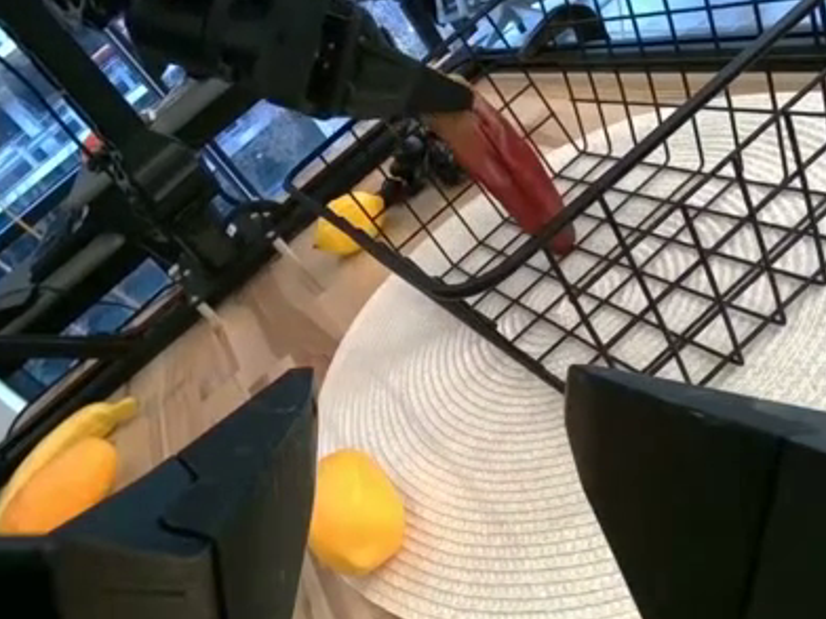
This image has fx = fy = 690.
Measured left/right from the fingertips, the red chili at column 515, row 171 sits sixty-five millimetres right.
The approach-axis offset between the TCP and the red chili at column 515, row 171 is two hundred ninety-nine millimetres.
